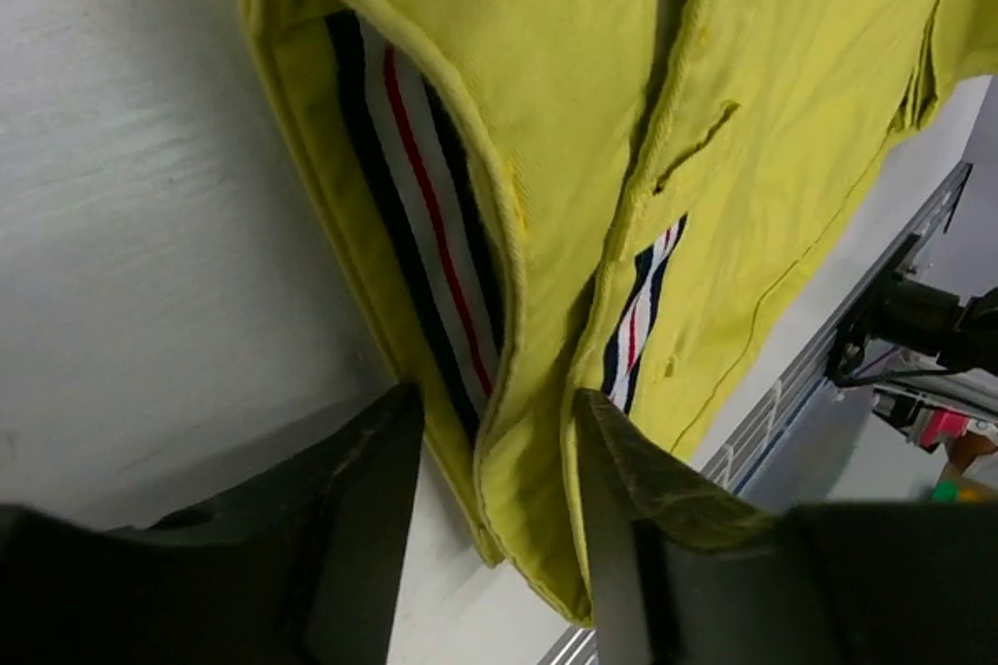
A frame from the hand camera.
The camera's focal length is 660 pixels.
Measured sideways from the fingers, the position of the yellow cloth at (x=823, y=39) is 10.8 cm right.
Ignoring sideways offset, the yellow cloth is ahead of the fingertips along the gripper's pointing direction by 13.5 cm.
